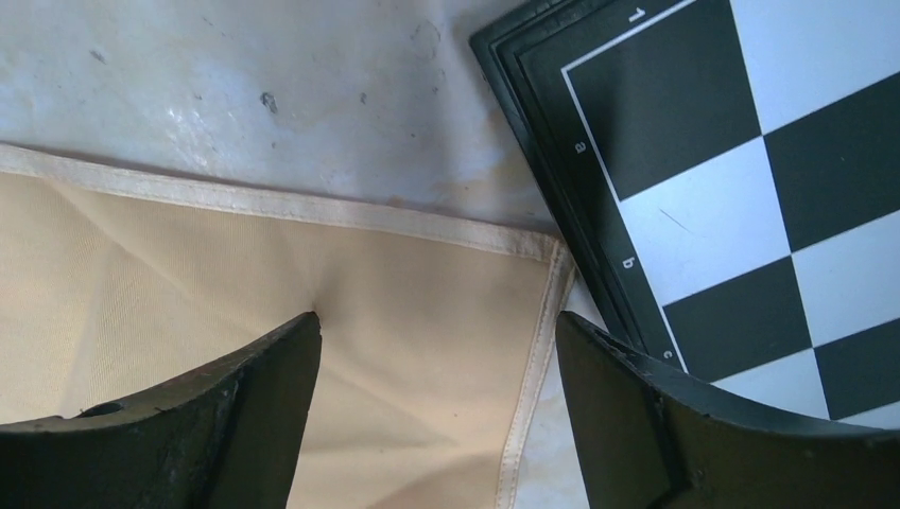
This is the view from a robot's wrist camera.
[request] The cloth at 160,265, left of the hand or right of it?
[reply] Left
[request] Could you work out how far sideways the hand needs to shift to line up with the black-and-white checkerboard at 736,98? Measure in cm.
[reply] Right by 6.9 centimetres
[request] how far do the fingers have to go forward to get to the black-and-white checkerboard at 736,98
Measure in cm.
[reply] 1.3 centimetres
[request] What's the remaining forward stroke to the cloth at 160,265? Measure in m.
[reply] 0.012 metres
